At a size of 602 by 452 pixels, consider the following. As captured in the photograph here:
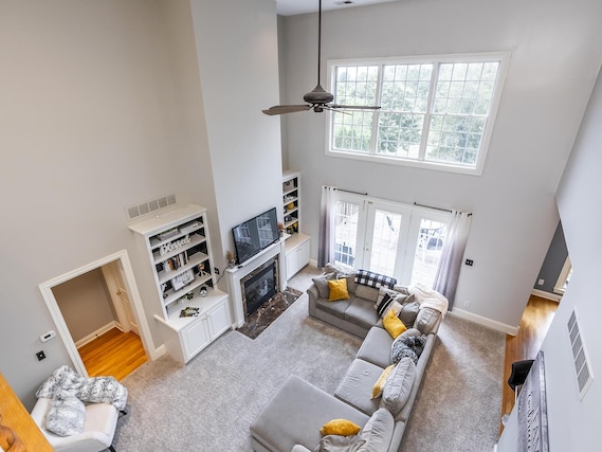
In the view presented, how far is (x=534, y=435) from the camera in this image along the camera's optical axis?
105 inches

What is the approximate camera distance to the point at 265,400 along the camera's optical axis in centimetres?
481

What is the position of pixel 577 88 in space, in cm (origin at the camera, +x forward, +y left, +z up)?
(427, -378, 188)

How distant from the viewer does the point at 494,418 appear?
449 cm

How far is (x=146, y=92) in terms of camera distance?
453 centimetres

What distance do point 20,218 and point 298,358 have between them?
4377mm

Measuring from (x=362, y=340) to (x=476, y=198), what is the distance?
3275mm

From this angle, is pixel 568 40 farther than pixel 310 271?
No

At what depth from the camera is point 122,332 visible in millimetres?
6231

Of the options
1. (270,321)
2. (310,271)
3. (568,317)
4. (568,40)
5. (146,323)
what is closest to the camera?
(568,317)

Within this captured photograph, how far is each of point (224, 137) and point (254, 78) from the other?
112 centimetres

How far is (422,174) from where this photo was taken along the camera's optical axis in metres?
5.93

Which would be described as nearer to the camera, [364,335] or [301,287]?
[364,335]

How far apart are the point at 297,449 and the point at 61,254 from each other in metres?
3.76

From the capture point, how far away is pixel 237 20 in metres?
4.74

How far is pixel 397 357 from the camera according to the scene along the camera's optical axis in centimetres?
457

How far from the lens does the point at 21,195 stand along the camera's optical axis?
3728mm

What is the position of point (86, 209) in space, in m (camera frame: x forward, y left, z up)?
(4.30, 2.85, 0.23)

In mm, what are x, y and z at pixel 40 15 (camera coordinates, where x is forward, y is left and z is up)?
(3507, 2811, 2276)

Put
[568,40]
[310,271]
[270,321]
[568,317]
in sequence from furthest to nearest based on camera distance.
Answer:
[310,271], [270,321], [568,40], [568,317]

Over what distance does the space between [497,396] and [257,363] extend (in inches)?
150

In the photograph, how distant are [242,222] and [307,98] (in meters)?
3.14

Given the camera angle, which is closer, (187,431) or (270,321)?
(187,431)
